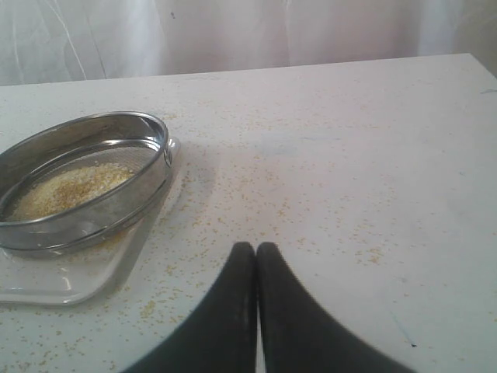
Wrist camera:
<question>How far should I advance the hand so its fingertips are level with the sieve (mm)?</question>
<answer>Still 392 millimetres.</answer>
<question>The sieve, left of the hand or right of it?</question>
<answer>The answer is left.</answer>
